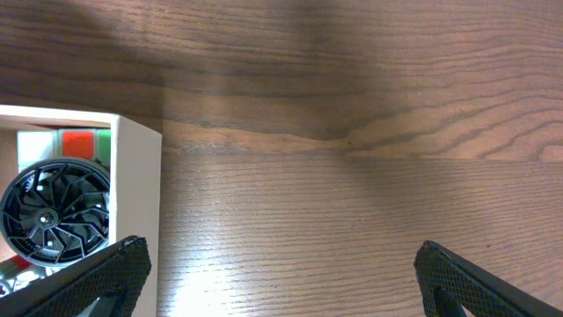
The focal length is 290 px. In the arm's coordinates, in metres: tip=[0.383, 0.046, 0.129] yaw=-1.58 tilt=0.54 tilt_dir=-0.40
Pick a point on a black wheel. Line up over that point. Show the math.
Black wheel: pixel (55, 198)
Spot straight below the gripper: (240, 212)
Gap right in the picture ~ -0.093 m
Gap up in the picture ~ 0.017 m
Picture right, in the arm's axes = (cos(yaw), sin(yaw)) = (cos(-1.58), sin(-1.58)) = (-0.009, -1.000)
Picture up, in the arm's axes = (-sin(yaw), cos(yaw)) = (1.000, -0.009)
Move = gap right * picture right + gap up * picture up = -0.093 * (-0.009, -1.000) + 0.017 * (1.000, -0.009) = (0.018, 0.093) m
New position = tip + move = (0.383, 0.046) + (0.018, 0.093) = (0.401, 0.139) m
Distance to move = sqrt(0.018**2 + 0.093**2) = 0.095 m
Lined up already (within 0.02 m)? 0.095 >= 0.02, so no
